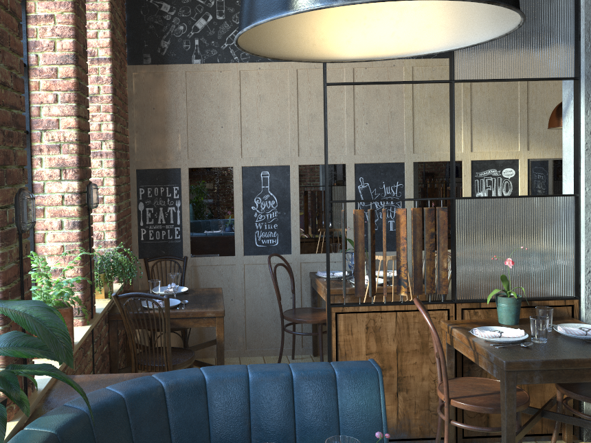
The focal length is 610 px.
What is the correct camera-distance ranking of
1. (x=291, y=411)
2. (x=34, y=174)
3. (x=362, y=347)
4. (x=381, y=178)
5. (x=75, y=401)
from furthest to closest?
(x=381, y=178) → (x=362, y=347) → (x=34, y=174) → (x=291, y=411) → (x=75, y=401)

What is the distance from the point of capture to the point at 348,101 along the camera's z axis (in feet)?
17.1

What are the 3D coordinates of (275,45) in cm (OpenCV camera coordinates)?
(-4, -39, 134)

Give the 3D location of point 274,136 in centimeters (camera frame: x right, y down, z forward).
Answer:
(-18, -73, 516)

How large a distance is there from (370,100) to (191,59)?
5.14ft

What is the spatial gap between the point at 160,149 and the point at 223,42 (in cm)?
105

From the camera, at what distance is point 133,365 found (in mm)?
3648

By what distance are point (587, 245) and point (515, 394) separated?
1.19 m

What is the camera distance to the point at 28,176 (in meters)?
2.97

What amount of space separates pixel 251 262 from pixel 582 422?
2740 mm

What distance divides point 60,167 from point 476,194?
3691 mm

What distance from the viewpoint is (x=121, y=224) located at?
4.44m

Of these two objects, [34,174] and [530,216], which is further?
[530,216]

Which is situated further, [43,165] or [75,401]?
[43,165]

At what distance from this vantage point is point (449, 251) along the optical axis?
5.45m

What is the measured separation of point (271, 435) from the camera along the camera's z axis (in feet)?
7.71

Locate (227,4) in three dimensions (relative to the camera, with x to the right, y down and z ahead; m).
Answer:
(-0.58, -1.84, 5.02)

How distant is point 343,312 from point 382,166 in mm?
2087

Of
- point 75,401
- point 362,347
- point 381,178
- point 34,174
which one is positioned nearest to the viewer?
point 75,401

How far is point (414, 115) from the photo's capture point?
17.4 ft

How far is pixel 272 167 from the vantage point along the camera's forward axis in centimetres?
518

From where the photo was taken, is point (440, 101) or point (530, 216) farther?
point (440, 101)

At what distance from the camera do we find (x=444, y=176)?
540cm
